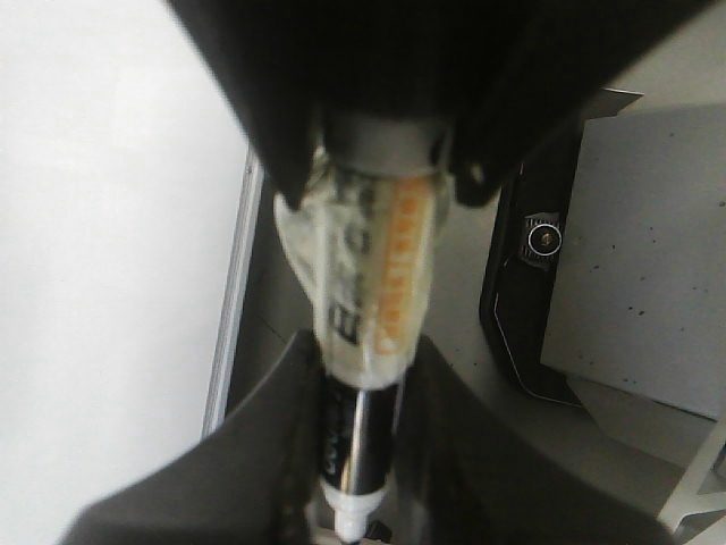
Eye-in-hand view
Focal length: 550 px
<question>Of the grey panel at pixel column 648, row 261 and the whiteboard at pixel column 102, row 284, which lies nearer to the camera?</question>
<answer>whiteboard</answer>
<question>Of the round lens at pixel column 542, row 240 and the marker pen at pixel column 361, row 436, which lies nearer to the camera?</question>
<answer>marker pen</answer>
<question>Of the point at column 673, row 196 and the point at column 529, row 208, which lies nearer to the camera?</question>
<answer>point at column 673, row 196</answer>
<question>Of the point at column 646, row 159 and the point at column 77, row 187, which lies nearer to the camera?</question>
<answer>point at column 77, row 187</answer>
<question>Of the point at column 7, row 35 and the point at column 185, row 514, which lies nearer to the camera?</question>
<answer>point at column 185, row 514</answer>
